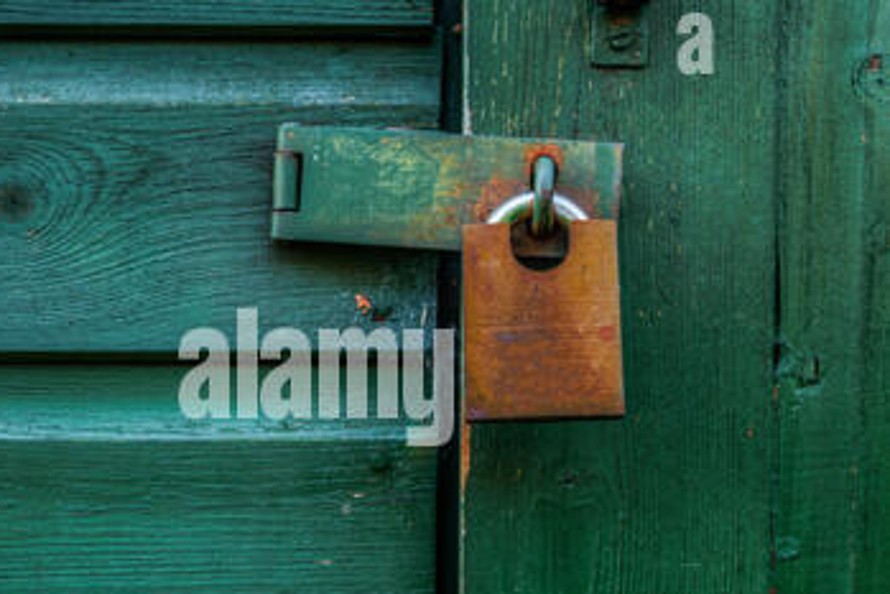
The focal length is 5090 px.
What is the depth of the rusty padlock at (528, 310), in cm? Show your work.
Edge pixels: (542, 178), (542, 419)
Actual size ≈ 8.0 cm
Apparent size = 419 − 178 = 241 px
Distance = focal length × actual size / apparent size = 5090 × 8.0 / 241 = 169.0 cm
